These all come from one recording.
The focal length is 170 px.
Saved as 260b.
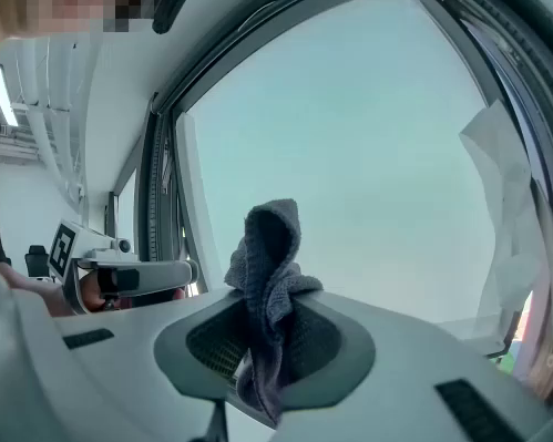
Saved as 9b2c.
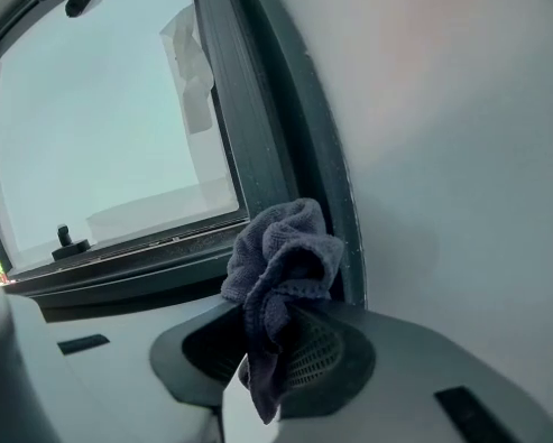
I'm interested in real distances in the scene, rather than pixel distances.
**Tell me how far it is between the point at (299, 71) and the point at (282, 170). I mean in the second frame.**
2.5 inches

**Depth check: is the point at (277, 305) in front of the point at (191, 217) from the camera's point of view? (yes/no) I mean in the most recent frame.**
yes

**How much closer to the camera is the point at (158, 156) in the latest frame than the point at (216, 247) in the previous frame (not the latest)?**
9.7 inches

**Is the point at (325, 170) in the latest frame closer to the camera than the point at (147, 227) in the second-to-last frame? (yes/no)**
yes

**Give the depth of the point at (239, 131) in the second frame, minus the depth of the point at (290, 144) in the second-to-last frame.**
-8.7 inches

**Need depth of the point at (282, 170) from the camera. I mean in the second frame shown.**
4.3 inches

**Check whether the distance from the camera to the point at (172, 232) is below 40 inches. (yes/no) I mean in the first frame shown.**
yes

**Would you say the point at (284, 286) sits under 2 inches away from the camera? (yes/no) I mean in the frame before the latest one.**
no

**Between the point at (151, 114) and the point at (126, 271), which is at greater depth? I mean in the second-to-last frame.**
the point at (151, 114)

